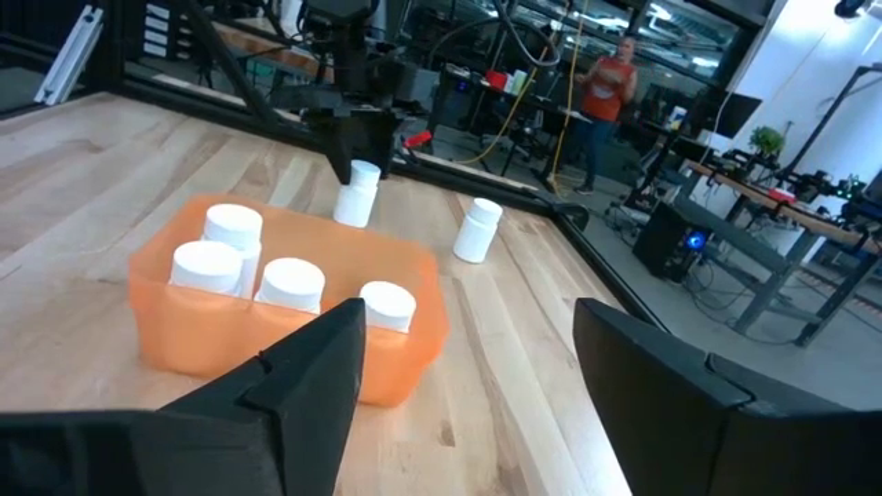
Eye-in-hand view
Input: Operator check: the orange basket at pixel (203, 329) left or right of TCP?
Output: Left
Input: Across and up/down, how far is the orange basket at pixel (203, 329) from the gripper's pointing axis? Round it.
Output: 14 centimetres to the left; 7 centimetres down
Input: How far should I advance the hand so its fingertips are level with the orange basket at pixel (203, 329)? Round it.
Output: 12 centimetres
